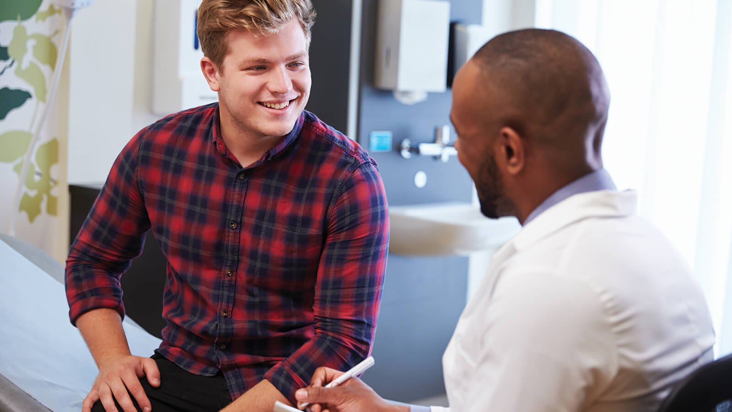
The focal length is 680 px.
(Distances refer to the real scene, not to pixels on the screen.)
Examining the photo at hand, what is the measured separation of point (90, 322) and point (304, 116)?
568 millimetres

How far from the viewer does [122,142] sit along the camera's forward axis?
2.24m

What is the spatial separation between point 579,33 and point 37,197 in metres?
2.00

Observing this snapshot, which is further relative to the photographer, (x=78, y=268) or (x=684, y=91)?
(x=684, y=91)

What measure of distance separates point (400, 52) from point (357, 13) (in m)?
0.21

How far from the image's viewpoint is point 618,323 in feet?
2.08

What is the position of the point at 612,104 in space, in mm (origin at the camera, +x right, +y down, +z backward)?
(894, -369, -2469)

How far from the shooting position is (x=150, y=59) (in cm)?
228

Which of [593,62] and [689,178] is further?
[689,178]

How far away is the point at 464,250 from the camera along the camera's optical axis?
2299mm

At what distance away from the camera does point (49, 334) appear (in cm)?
157

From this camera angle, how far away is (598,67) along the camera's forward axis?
742 millimetres

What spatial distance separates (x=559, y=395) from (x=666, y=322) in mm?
133

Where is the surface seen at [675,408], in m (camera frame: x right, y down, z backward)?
(0.27, 0.18, -0.60)

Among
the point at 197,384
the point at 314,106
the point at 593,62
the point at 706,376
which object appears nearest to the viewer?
the point at 706,376

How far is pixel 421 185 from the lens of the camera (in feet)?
8.57

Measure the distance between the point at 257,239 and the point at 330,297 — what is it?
7.1 inches

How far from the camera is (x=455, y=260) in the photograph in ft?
9.00

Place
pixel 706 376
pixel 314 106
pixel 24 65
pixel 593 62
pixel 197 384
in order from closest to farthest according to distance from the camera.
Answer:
pixel 706 376 < pixel 593 62 < pixel 197 384 < pixel 24 65 < pixel 314 106

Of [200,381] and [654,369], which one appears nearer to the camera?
[654,369]

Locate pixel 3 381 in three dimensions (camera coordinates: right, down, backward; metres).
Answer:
(-0.69, 0.34, -1.30)

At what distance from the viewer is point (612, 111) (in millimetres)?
2465

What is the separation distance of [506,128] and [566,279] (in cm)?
18
